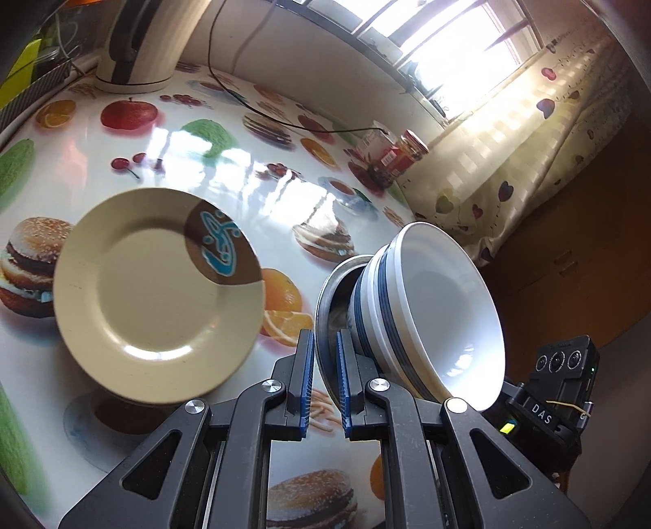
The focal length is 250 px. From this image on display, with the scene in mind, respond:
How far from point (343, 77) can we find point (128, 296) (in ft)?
2.01

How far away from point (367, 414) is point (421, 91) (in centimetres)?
76.3

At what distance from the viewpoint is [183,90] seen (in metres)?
0.27

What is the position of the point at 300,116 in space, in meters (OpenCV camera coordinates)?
(-0.051, -0.339, 0.463)

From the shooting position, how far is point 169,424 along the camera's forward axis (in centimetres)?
5.4

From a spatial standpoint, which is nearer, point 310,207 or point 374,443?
point 374,443

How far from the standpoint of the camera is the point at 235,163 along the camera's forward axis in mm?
267

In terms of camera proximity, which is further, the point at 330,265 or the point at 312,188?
the point at 312,188

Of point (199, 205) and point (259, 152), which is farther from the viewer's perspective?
point (259, 152)

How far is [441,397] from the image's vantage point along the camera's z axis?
0.09 meters

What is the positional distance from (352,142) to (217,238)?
0.53 meters

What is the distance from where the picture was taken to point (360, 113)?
55.8 cm

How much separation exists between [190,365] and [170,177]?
18.3 cm

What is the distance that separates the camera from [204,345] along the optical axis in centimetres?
13.8

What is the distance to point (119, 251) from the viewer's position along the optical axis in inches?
4.93

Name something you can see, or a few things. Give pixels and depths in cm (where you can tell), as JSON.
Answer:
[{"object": "electric kettle", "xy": [151, 45]}, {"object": "curtain", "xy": [509, 163], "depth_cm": 52.5}, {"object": "fruit-print table", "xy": [122, 171], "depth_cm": 16.6}, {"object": "metal bowl", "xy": [332, 293], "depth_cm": 13.5}]

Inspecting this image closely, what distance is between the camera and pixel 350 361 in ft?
0.30

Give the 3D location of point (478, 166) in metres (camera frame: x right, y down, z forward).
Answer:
(0.402, -0.279, 0.518)
